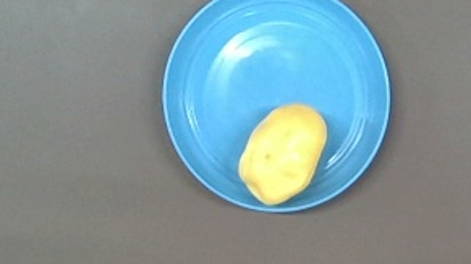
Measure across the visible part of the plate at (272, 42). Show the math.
Physical size ≈ 19.9 cm
Edge pixels: (164, 96), (389, 96)
Size in pixels = 389 - 164 = 225 px
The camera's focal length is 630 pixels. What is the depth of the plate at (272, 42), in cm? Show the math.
Distance = focal length · physical size / size in pixels = 630 · 19.9 / 225 = 55.7 cm
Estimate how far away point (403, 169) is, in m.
0.59
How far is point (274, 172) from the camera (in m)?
0.53
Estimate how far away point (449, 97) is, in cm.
57.5
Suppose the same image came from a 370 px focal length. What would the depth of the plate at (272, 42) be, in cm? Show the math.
Distance = focal length · physical size / size in pixels = 370 · 19.9 / 225 = 32.7 cm
